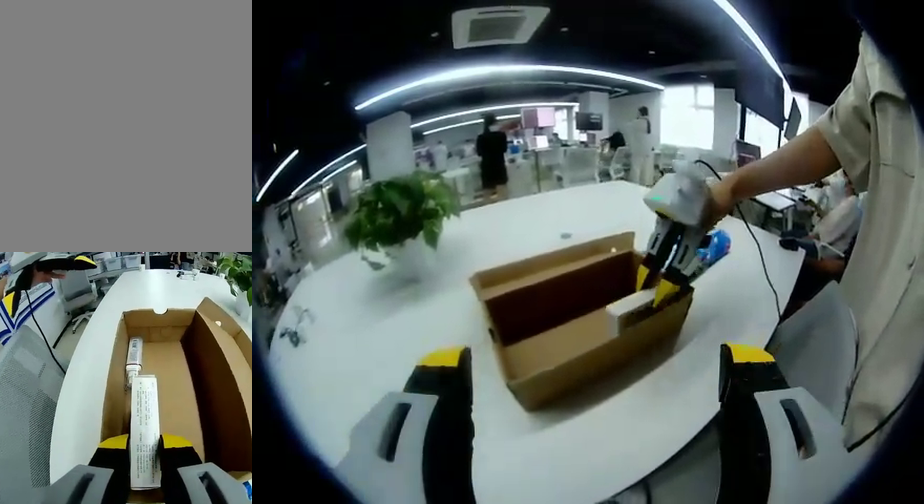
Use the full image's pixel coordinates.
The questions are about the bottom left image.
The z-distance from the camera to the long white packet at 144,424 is 11.0cm.
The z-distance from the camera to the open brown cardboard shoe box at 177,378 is 22.4cm.
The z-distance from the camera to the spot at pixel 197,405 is 18.8cm.
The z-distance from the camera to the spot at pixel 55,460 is 17.8cm.
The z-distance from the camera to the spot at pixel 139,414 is 11.6cm.
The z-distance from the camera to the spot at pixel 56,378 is 28.6cm.
